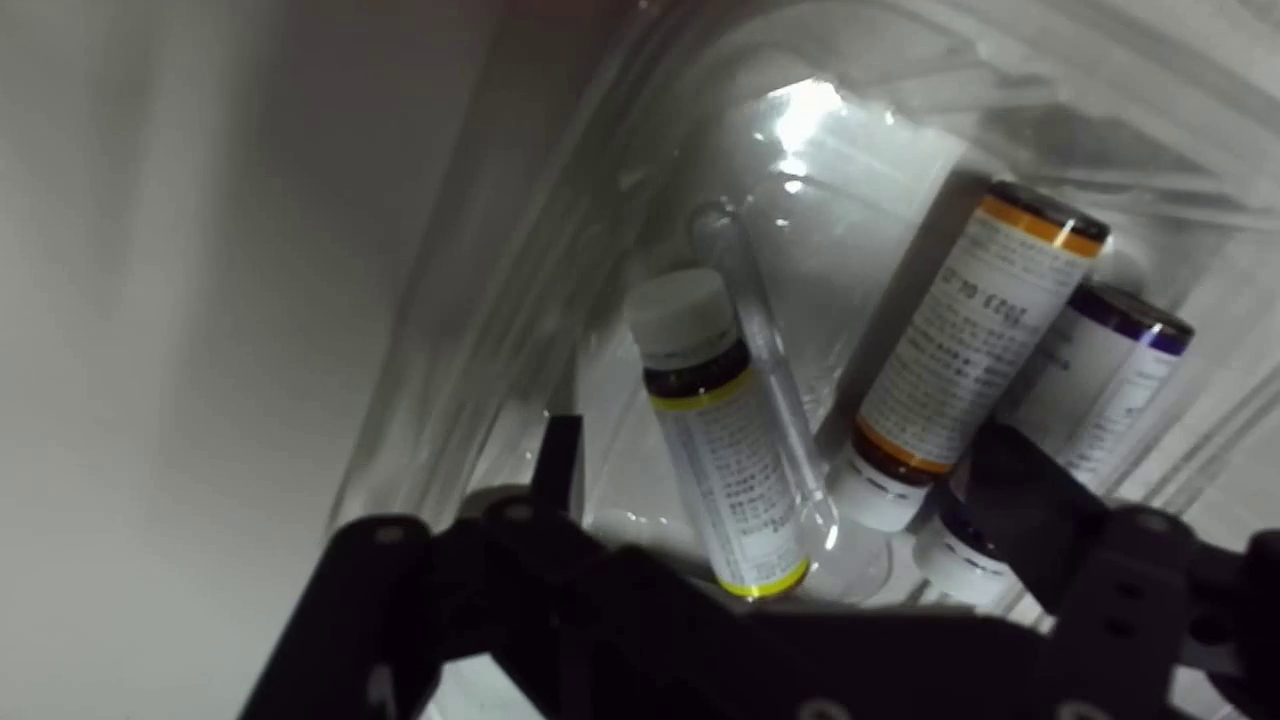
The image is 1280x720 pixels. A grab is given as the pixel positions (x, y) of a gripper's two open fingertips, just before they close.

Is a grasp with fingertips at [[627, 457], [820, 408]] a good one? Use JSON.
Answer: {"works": true}

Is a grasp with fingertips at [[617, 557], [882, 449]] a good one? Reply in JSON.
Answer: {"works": false, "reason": "blocked"}

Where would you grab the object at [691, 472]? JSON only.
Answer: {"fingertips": [[628, 469], [824, 414]]}

